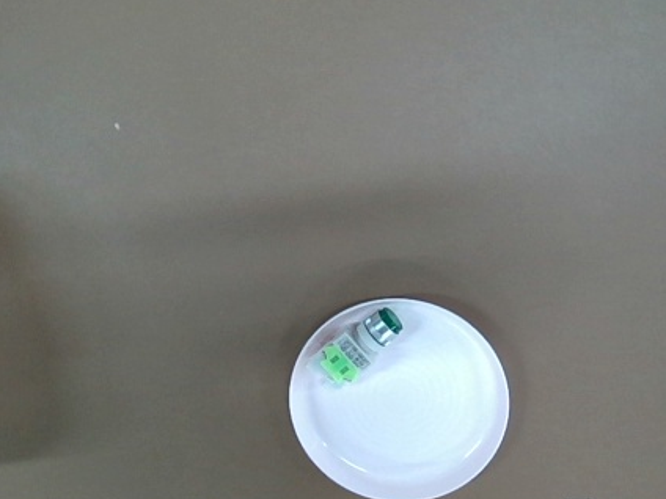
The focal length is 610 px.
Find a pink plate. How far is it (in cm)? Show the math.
Position in the image: (421, 440)
Opposite edges: (288, 400), (509, 400)
Apparent span = 509 − 288 = 221 px
Physical span ≈ 18.6 cm
Distance from the camera = focal length × physical span ÷ apparent span = 610 × 18.6 ÷ 221 = 51.3 cm
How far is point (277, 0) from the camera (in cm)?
45.1
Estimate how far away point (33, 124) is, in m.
0.481
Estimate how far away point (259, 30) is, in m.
0.456
